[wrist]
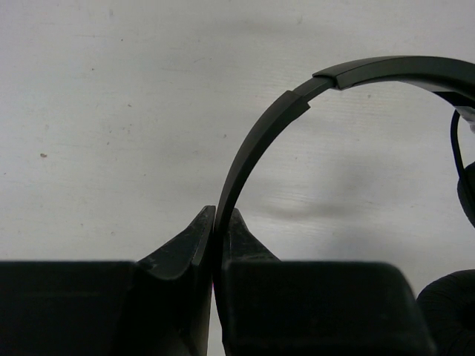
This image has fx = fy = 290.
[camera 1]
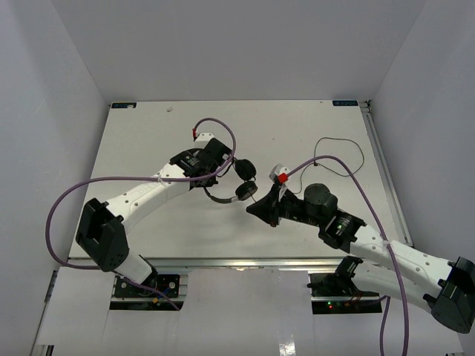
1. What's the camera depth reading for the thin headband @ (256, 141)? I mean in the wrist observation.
10.0 centimetres
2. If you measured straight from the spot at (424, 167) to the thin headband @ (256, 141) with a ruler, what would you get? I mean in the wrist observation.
23.3 centimetres
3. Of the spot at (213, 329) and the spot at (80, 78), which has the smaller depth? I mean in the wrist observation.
the spot at (80, 78)
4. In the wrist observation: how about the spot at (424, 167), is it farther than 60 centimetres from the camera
no
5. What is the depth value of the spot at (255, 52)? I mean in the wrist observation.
25.6 centimetres
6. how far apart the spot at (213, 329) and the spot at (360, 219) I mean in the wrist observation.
19.5 centimetres
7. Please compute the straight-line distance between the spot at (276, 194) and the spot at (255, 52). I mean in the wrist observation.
13.0 centimetres
